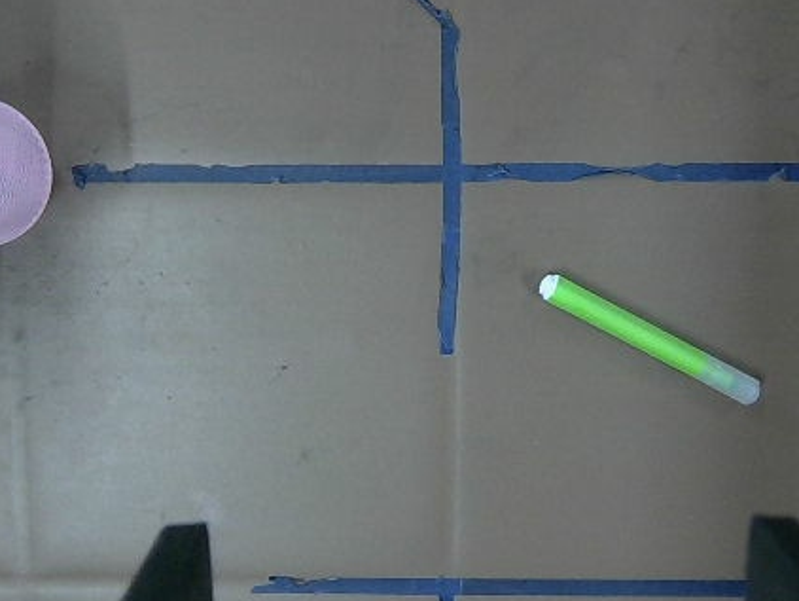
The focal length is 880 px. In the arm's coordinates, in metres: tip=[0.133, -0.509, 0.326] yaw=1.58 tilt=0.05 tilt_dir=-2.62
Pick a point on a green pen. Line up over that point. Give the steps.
Green pen: at (563, 292)
Going straight down, the gripper lands at: (446, 296)
Error right in the image ≈ 0.064 m
Error up in the image ≈ 0.002 m
Image right, in the arm's axes = (cos(yaw), sin(yaw)) = (cos(1.58), sin(1.58)) = (-0.009, 1.000)
Image up, in the arm's axes = (-sin(yaw), cos(yaw)) = (-1.000, -0.009)
Move = error right × image right + error up × image up = 0.064 × (-0.009, 1.000) + 0.002 × (-1.000, -0.009) = (-0.003, 0.064) m
New position = tip + move = (0.133, -0.509) + (-0.003, 0.064) = (0.130, -0.445) m
Distance to move = √((-0.003)² + 0.064²) = 0.064 m
Lined up already (within 0.02 m)? 0.064 ≥ 0.02, so no
